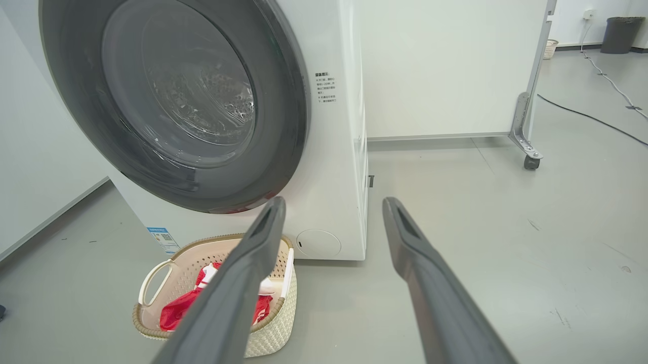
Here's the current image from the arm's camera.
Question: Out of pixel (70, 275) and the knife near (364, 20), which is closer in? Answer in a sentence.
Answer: I can't see the knife here.

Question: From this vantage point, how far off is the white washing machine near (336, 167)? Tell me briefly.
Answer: About 444 millimetres.

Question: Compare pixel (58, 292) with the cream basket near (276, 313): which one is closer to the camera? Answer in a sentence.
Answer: The closer one is the cream basket near (276, 313).

